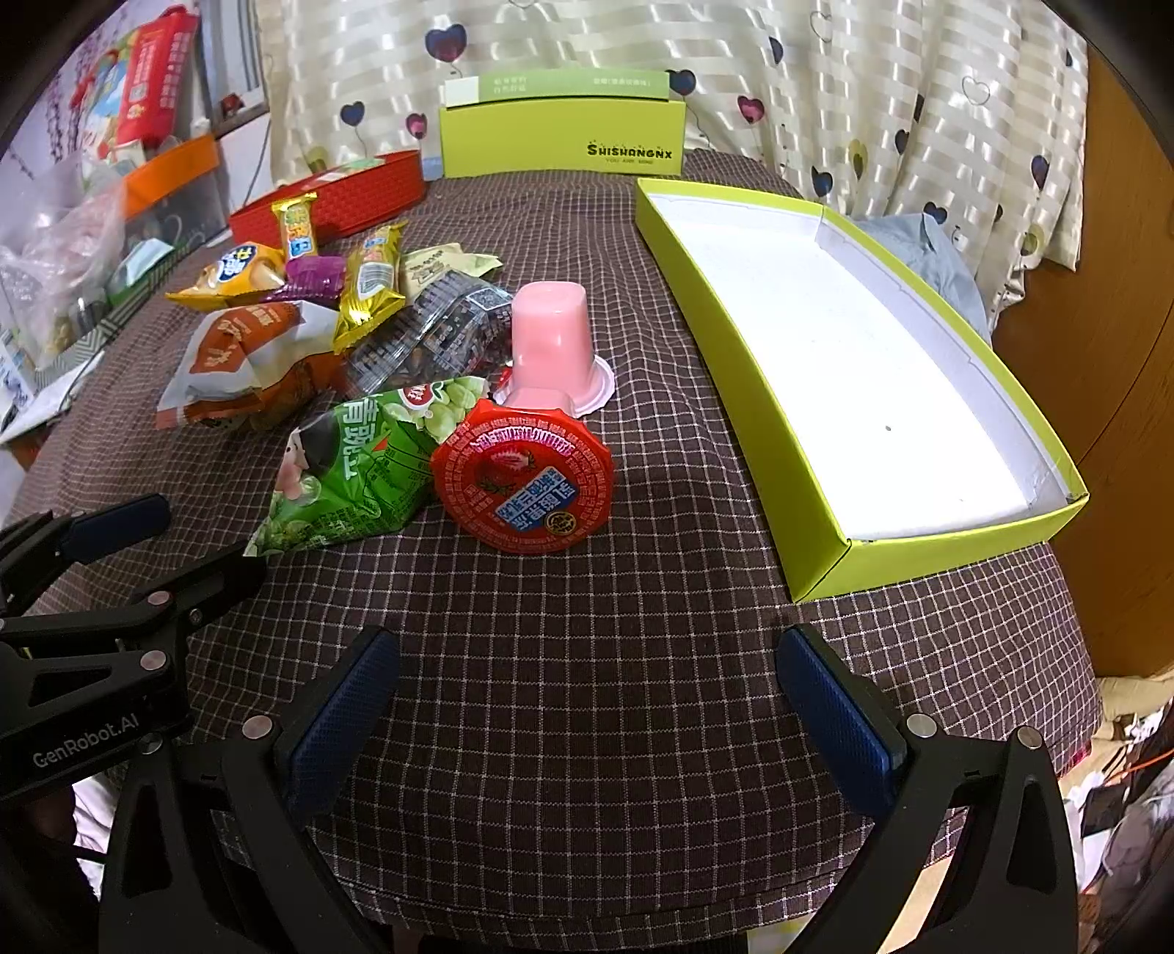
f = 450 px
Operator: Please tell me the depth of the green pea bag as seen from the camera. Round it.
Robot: 12 cm
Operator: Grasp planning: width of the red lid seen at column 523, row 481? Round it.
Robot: 5 cm
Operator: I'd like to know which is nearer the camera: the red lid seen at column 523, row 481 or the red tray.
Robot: the red lid
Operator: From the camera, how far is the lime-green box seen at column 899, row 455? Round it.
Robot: 15 cm
